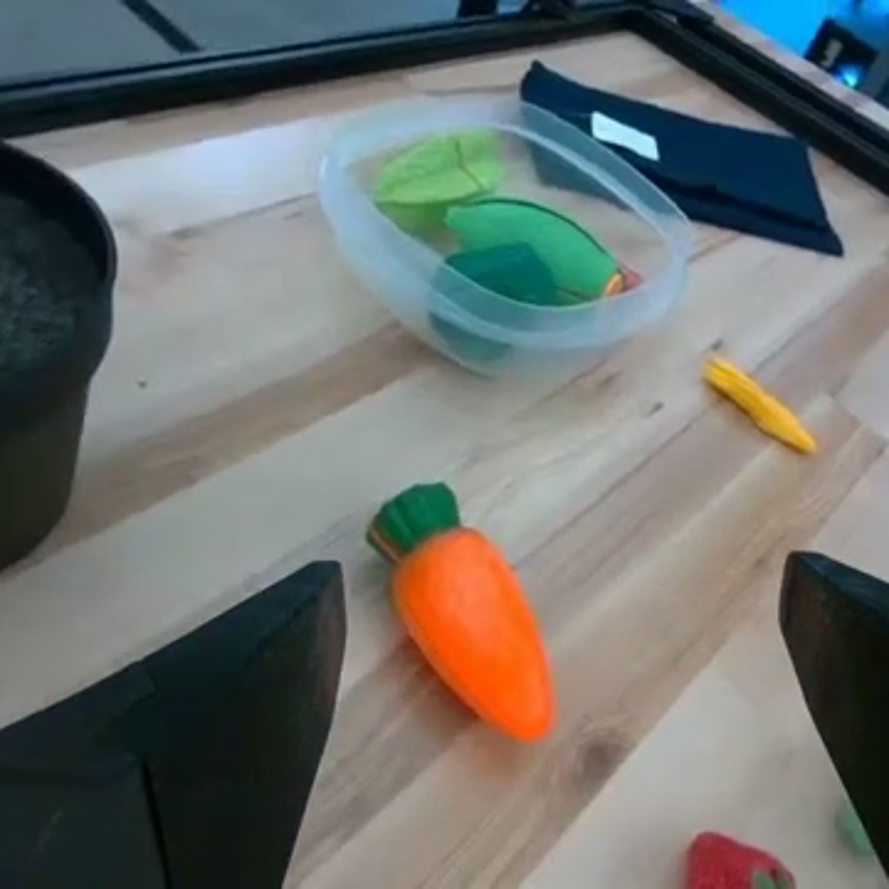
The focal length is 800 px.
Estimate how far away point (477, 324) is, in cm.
34.0
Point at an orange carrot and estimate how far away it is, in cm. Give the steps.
Pixel: (467, 628)
Opposite edges: (394, 496), (542, 736)
Apparent span = √((542 - 394)² + (736 - 496)²) = 282 px
True span ≈ 9.2 cm
Distance from the camera = focal length · true span / apparent span = 800 · 9.2 / 282 = 26.1 cm
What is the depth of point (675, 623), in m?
0.315
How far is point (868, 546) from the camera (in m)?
0.374
